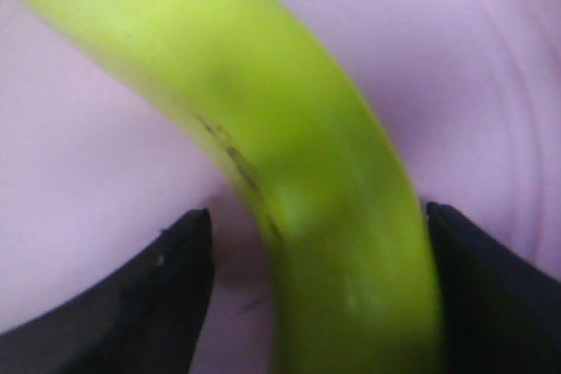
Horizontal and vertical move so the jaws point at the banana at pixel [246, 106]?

1.4 cm to the left / 4.0 cm up

